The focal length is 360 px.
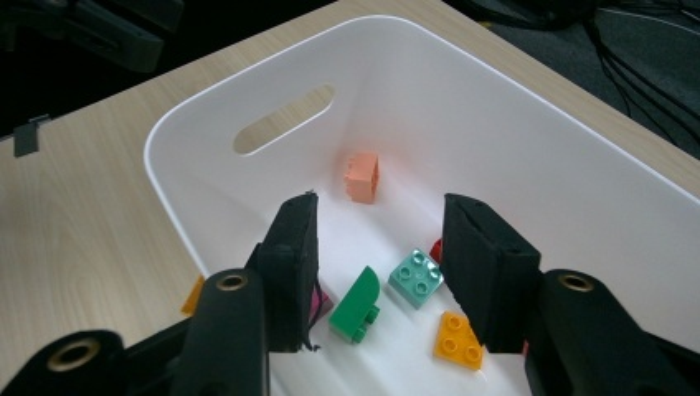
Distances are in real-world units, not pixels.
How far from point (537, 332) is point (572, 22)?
1.845 metres

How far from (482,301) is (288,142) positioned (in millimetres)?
215

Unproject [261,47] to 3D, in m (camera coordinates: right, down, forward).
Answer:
(-0.112, -0.192, 0.456)

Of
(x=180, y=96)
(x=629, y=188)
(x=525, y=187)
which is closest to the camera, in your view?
(x=629, y=188)

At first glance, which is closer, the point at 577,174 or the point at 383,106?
the point at 577,174

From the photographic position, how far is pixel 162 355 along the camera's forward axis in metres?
0.062

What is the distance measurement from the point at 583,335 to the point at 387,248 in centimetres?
25.0

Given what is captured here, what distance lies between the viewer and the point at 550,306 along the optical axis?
0.205 ft

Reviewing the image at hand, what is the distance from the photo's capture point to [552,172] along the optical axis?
20.8 centimetres

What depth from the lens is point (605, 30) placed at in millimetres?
1491

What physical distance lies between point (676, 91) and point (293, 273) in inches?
69.15

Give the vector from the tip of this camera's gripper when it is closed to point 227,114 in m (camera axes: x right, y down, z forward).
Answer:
(-0.082, -0.056, 0.102)

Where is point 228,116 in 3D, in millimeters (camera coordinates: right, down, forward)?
(-73, -49, 216)

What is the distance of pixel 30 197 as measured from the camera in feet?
1.112

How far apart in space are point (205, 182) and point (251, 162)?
0.037 metres

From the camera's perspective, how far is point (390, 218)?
31.6 centimetres

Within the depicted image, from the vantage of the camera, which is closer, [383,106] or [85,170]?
[383,106]

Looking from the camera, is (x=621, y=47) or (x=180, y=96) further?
(x=621, y=47)

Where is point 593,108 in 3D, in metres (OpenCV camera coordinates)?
(0.270, -0.099, 0.394)

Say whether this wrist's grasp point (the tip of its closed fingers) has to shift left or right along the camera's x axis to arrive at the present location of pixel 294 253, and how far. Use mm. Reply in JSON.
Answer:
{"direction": "left", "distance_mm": 20}

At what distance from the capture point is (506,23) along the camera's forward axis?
1.510 meters

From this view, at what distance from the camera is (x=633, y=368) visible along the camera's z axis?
47 millimetres

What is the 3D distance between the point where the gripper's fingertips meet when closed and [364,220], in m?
0.203

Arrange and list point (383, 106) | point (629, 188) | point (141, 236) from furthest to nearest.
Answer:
point (141, 236), point (383, 106), point (629, 188)

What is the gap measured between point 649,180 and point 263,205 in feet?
0.810

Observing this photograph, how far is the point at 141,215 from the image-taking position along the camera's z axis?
0.327 meters

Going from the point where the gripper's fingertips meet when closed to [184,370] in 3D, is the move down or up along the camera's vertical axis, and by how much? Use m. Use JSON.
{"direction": "down", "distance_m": 0.017}
